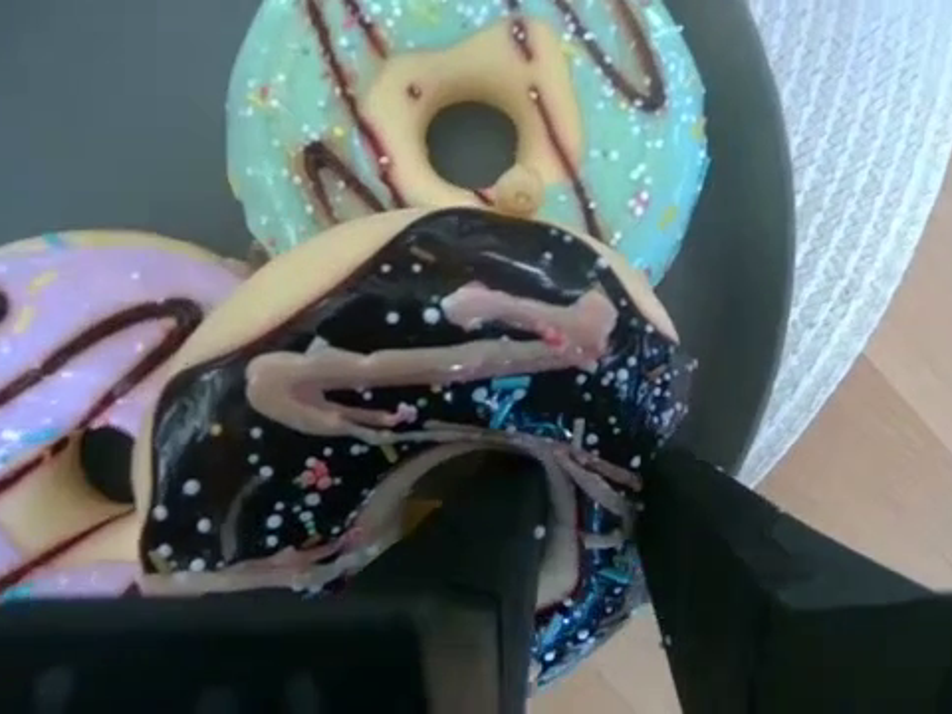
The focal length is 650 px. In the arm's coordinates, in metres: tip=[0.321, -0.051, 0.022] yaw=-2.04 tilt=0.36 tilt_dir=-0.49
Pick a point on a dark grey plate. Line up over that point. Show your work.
Dark grey plate: at (64, 90)
Going straight down, the gripper lands at: (597, 469)
Offset right in the image: about -0.106 m
Offset up in the image: about 0.073 m
Image right, in the arm's axes = (cos(yaw), sin(yaw)) = (cos(-2.04), sin(-2.04)) = (-0.452, -0.892)
Image up, in the arm's axes = (-sin(yaw), cos(yaw)) = (0.892, -0.452)
Move = offset right * image right + offset up * image up = -0.106 * (-0.452, -0.892) + 0.073 * (0.892, -0.452) = (0.113, 0.062) m
Target = tip + move = (0.321, -0.051) + (0.113, 0.062) = (0.434, 0.011) m
Distance to move = sqrt(0.113^2 + 0.062^2) = 0.129 m
Lined up before the move (within 0.02 m)? 0.129 >= 0.02, so no
